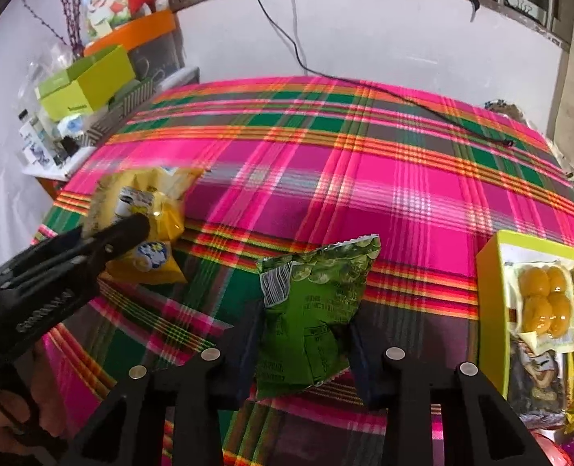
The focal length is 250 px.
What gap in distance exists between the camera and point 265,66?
564mm

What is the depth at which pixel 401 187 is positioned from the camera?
191 millimetres

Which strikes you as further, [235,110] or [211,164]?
[235,110]

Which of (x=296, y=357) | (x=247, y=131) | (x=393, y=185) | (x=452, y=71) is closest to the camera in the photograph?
(x=296, y=357)

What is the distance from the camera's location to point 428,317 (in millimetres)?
128

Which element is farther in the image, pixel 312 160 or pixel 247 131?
pixel 247 131

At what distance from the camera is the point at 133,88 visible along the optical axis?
1.420ft

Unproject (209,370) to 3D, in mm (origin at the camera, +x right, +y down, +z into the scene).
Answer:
(-25, 42, 66)

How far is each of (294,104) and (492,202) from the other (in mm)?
261

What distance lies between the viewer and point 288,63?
53.8cm

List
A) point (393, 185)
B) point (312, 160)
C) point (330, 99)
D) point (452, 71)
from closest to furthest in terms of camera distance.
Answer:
point (393, 185), point (312, 160), point (330, 99), point (452, 71)

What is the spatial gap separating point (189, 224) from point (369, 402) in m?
0.181

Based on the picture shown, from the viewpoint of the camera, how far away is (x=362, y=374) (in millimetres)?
69

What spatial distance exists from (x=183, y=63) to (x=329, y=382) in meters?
0.856

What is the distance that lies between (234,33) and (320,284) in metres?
0.700

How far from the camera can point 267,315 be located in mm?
103

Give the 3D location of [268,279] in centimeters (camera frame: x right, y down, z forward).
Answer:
(-0.8, 2.1, 11.0)

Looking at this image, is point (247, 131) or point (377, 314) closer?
point (377, 314)

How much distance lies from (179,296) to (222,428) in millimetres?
92

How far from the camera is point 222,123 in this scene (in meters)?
0.294

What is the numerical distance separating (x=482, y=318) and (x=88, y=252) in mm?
228

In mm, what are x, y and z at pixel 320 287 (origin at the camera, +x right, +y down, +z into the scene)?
(13, 22, 98)

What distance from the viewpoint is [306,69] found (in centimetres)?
53.7
